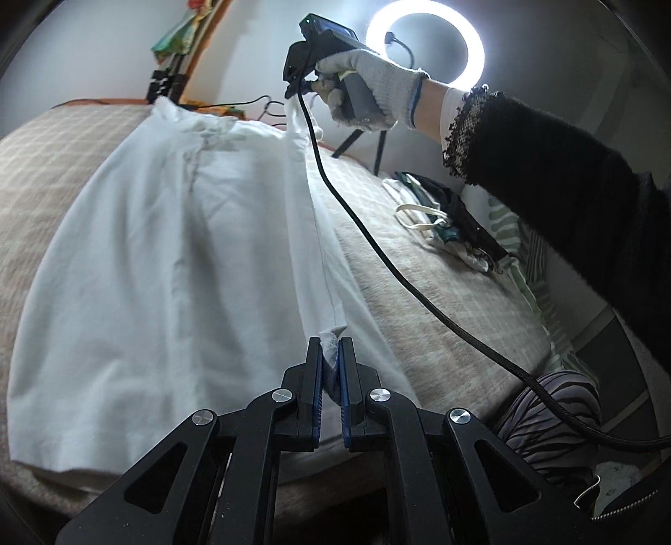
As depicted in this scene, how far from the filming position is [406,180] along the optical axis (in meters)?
0.485

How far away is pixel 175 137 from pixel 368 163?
1.774ft

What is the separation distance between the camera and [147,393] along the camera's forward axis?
83 mm

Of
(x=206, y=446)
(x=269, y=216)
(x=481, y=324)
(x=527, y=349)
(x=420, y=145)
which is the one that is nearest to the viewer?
(x=206, y=446)

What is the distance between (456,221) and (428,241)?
0.061 metres

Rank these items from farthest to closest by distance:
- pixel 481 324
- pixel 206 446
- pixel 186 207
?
pixel 481 324 > pixel 186 207 > pixel 206 446

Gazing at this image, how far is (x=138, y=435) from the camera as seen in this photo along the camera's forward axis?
0.224ft

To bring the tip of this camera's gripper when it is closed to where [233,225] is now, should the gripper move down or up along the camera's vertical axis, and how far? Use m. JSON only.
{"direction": "up", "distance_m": 0.076}

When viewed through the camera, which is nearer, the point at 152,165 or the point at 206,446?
the point at 206,446

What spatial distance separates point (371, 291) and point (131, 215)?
0.201 meters

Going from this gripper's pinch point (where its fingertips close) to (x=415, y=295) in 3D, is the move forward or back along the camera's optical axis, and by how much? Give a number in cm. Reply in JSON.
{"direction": "forward", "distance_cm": 11.8}

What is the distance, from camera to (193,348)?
0.111 meters

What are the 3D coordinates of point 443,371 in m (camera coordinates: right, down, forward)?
(0.093, 0.076, 0.187)

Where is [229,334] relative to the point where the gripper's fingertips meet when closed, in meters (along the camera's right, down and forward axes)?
(-0.053, -0.005, -0.003)

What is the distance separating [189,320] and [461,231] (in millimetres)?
409

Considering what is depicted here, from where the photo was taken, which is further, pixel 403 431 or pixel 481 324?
pixel 481 324

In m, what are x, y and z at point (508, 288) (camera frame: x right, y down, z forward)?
(0.427, 0.024, 0.509)

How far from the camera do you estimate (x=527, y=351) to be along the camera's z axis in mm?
325

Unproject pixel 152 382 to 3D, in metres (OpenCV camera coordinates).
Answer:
(-0.079, 0.047, 0.088)

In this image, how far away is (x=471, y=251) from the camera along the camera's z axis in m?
0.418

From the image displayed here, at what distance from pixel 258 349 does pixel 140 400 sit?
69 mm

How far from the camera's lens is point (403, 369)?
16.8 centimetres

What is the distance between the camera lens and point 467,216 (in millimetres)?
384

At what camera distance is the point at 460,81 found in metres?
0.393

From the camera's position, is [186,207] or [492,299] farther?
[492,299]

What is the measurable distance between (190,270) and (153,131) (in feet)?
0.869

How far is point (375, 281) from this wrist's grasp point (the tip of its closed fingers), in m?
0.111
